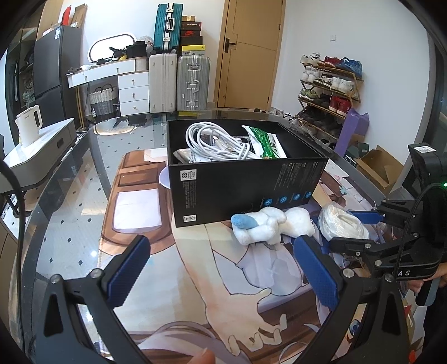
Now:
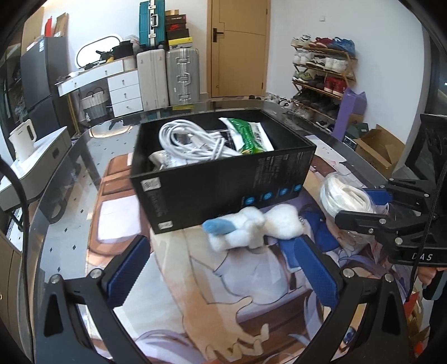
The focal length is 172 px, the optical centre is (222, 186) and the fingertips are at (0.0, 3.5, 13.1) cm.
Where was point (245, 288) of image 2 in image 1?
[265, 280]
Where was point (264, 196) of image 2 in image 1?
[281, 199]
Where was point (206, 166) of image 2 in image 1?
[237, 164]
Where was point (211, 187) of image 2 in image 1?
[239, 185]
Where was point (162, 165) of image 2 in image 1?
[189, 161]
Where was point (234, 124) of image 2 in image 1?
[254, 132]
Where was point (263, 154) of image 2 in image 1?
[285, 160]
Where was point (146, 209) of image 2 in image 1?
[174, 201]
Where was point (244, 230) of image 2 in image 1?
[267, 225]
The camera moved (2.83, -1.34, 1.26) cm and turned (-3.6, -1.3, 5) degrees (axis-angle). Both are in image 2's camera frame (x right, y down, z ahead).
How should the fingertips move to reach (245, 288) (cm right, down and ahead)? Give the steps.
Same point in image 1: (265, 280)
Lens distortion: too large to triangulate
Estimated depth ≈ 12.5 cm
Right of the camera ≈ 1.9 cm
Down from the camera ≈ 8.5 cm
From the fingertips = (right, down, depth) - fingertips = (1.9, 8.5, 12.5) - (0.0, 3.5, 13.1) = (1.9, 5.0, -0.6) cm
Between the fingers? no
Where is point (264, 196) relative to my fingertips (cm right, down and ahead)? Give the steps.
Same point in image 1: (281, 199)
Lens distortion: too large to triangulate
Estimated depth ≈ 17.9 cm
Right of the camera = (x - centre x) × depth / focal length = (264 - 222) × 17.9 / 172 = 4.4 cm
Down from the camera = (y - centre y) × depth / focal length = (196 - 186) × 17.9 / 172 = 1.0 cm
From the fingertips = (right, down, depth) - fingertips = (4.4, 1.0, 17.9) - (0.0, 3.5, 13.1) = (4.4, -2.5, 4.8) cm
Between the fingers? no
